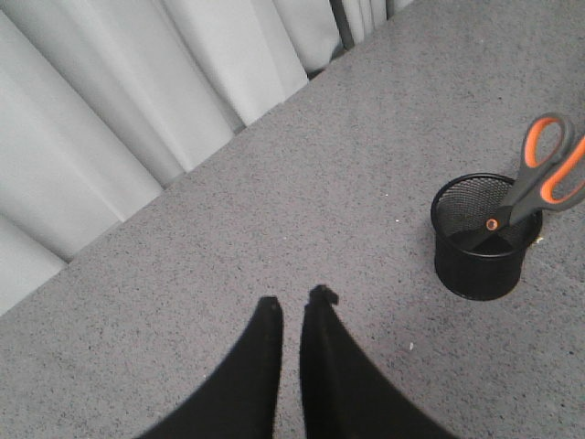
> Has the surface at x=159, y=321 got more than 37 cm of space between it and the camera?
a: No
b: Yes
b
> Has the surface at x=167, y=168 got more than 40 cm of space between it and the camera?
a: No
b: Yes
b
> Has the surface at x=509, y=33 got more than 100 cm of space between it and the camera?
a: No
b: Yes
a
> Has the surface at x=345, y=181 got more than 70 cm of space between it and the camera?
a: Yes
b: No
b
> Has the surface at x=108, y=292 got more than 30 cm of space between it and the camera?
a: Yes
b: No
a
